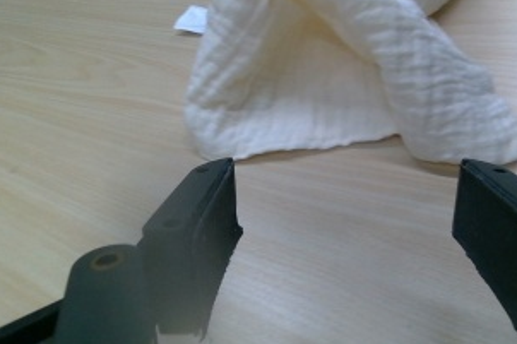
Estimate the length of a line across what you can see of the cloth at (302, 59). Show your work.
Actual span: about 13.8 cm
Edges: (196, 59), (468, 59)
Span in the image = 468 - 196 = 272 px
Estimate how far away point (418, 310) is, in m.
0.130
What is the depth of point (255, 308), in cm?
14.0
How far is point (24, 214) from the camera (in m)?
0.195
